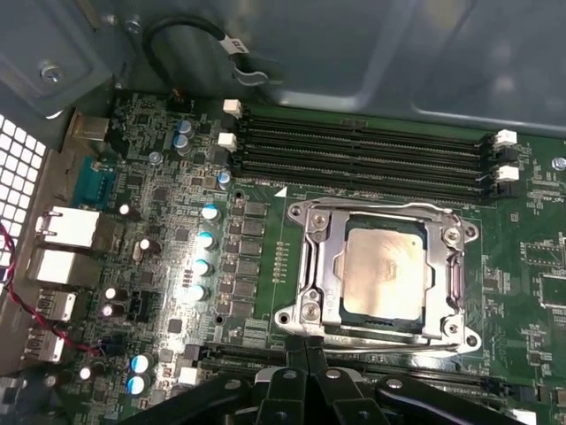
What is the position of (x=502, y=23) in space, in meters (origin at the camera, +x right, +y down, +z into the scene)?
(0.086, -0.075, 0.135)

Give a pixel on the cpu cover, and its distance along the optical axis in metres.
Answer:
[325, 256], 0.178 metres

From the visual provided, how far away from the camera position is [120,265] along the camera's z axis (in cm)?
18.1

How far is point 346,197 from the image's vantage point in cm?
19.1

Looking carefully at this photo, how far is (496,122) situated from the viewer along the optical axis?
0.648ft

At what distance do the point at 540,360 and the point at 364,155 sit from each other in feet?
0.445

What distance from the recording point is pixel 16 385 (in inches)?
5.72

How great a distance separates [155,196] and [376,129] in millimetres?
128

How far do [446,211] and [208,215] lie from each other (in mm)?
125

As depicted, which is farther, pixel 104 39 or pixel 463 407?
pixel 104 39

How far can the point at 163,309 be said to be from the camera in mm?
176

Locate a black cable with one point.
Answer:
(183, 20)

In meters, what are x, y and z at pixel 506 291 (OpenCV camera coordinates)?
(0.117, 0.039, 0.180)

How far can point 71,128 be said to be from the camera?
0.559 ft

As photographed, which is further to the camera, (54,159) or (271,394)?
(54,159)

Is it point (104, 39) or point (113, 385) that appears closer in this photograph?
point (104, 39)

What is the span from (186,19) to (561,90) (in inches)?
7.03

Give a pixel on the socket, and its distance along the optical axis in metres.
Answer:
[457, 284], 0.174 metres

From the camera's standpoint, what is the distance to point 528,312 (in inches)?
7.00

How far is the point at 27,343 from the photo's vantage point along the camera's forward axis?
0.157 meters
